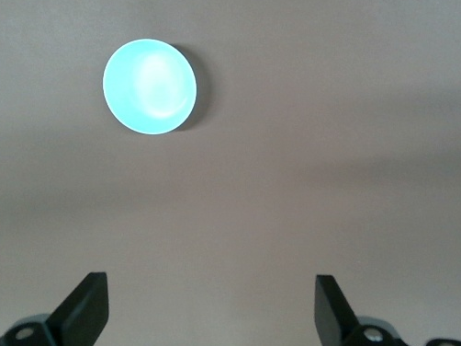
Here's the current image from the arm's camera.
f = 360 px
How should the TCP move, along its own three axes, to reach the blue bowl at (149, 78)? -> left by 108 mm, up by 123 mm, forward by 339 mm
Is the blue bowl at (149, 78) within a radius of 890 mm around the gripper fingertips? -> yes
